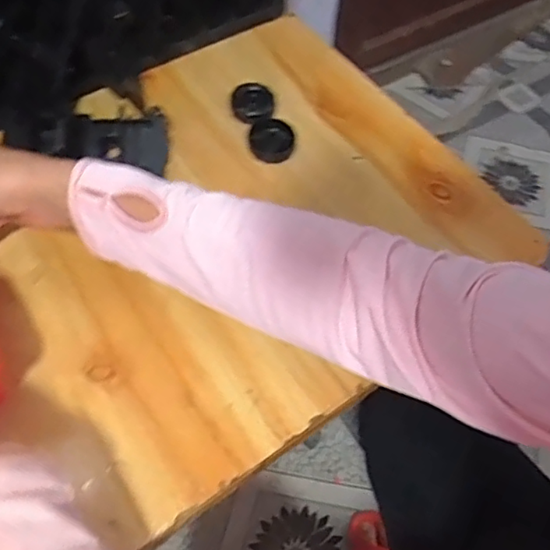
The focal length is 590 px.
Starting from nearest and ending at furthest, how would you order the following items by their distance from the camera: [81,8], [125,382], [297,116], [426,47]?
1. [125,382]
2. [81,8]
3. [297,116]
4. [426,47]

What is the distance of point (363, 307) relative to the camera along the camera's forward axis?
0.328 meters

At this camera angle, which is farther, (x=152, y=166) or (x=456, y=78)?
(x=456, y=78)

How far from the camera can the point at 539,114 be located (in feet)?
4.638

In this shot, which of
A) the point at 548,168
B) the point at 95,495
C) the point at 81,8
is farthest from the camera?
the point at 548,168

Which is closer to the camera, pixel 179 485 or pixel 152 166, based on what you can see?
pixel 179 485

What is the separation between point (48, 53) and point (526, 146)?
44.88 inches

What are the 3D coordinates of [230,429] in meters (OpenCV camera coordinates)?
(-0.032, 0.111, 0.422)

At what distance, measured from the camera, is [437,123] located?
140.7cm

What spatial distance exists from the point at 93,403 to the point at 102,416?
0.48 inches

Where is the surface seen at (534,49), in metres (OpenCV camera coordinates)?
(0.673, -0.586, 1.529)

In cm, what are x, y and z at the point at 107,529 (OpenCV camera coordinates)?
(-10.9, 16.5, 38.2)

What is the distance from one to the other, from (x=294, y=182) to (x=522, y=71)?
118.3 cm

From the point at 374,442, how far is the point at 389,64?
120.8 cm

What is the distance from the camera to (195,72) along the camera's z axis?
606mm

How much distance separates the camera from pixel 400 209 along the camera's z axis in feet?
1.763

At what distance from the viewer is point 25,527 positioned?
0.276m

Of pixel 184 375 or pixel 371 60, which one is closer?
pixel 184 375

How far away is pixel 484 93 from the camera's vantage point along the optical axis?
143.5 centimetres

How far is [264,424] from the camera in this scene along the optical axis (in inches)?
16.73

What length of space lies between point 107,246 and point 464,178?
1.120ft

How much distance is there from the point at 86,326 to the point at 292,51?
0.377 m

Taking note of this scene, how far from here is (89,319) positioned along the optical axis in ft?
1.519
